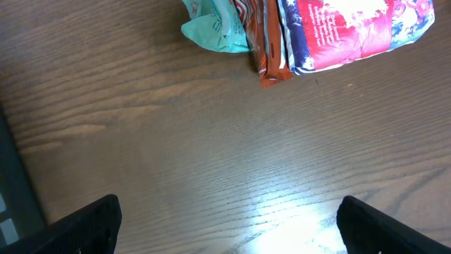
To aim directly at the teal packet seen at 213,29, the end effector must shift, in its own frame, up.
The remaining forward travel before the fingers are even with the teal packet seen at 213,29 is 17.3 cm.
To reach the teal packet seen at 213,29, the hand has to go left.
